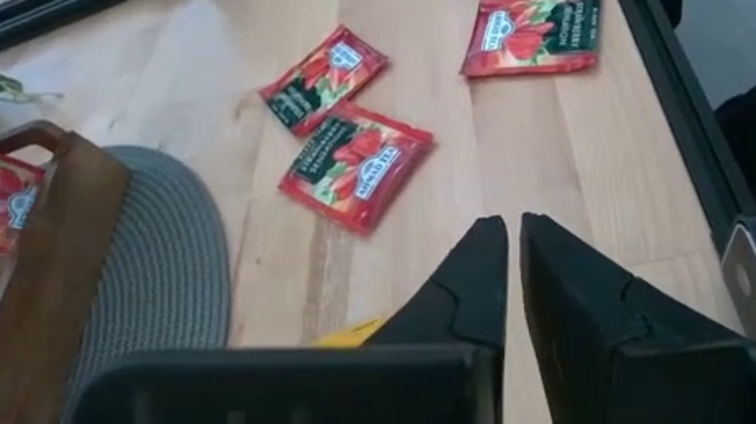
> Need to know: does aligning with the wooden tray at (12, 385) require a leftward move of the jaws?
Yes
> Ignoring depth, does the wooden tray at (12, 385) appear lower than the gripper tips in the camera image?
Yes.
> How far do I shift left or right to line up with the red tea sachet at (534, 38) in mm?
About 32 millimeters right, I think.
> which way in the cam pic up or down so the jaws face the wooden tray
Down, in the camera frame.
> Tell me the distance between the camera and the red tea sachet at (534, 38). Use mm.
Maybe 295 millimeters.
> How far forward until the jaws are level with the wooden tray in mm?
Still 98 millimeters.
